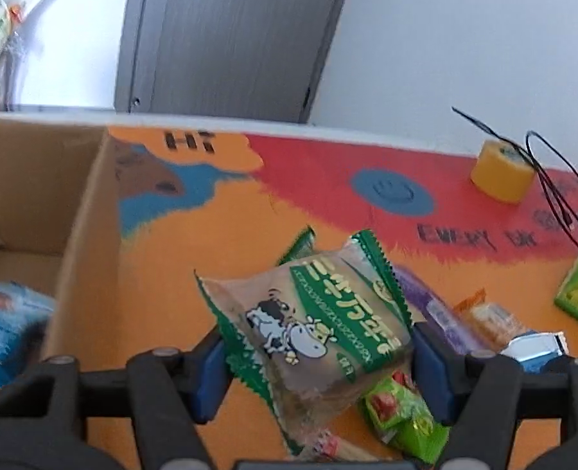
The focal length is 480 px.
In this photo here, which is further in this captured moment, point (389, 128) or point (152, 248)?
point (389, 128)

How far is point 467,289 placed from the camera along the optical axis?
390 millimetres

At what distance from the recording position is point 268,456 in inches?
9.20

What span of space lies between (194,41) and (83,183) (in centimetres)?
171.2

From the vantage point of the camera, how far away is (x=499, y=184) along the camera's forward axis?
549 mm

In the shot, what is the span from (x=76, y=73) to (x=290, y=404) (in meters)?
1.931

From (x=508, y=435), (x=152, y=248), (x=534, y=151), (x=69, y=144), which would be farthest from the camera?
(x=534, y=151)

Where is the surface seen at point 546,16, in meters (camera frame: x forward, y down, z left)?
(0.887, -0.494, -0.577)

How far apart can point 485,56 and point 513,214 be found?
74.0 cm

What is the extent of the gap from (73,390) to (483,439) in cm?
7.5

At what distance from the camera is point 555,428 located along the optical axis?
0.917ft

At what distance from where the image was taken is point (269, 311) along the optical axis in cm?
13.6

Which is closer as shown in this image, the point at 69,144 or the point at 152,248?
the point at 69,144

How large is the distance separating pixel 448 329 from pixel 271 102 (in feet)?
6.230

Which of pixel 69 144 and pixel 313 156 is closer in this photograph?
pixel 69 144

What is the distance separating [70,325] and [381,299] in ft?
0.358

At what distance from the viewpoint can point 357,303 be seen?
14.3 centimetres

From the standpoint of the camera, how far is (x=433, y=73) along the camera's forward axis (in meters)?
1.300

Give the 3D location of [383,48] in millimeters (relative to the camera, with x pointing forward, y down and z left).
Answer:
(1556, -649, -321)

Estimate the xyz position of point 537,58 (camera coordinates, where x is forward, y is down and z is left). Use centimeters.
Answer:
(93.0, -40.0, -56.2)

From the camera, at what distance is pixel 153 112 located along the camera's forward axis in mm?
1933

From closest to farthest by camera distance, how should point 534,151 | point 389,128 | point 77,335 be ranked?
point 77,335, point 534,151, point 389,128

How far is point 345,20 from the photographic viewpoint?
5.949 feet
